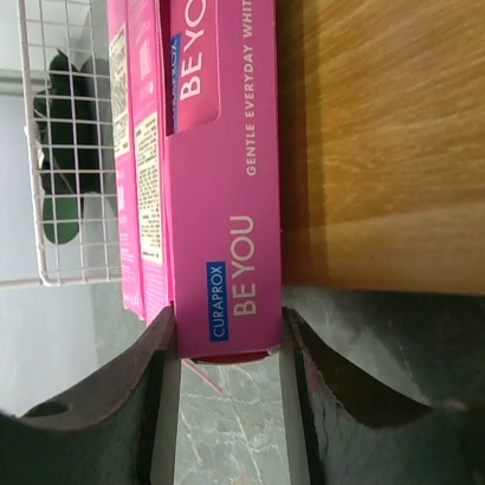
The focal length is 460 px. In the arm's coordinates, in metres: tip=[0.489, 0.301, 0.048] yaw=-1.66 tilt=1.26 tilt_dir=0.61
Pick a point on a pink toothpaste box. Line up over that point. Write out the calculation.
Pink toothpaste box: at (208, 21)
Where the gripper would land: (318, 309)
Gap right in the picture ≈ 0.011 m (as if seen from straight overhead; perspective puts the point's pixel left of the landing spot)
Gap up in the picture ≈ 0.087 m
Picture right, in the arm's axes = (cos(yaw), sin(yaw)) = (cos(-1.66), sin(-1.66)) = (-0.089, -0.996)
Picture up, in the arm's axes = (-sin(yaw), cos(yaw)) = (0.996, -0.089)
Move = gap right × picture right + gap up × picture up = 0.011 × (-0.089, -0.996) + 0.087 × (0.996, -0.089) = (0.086, -0.019) m
Target = tip + move = (0.489, 0.301) + (0.086, -0.019) = (0.575, 0.282) m
Distance to move = √(0.086² + (-0.019)²) = 0.088 m
Lined up to begin with (within 0.02 m)? 0.088 ≥ 0.02, so no
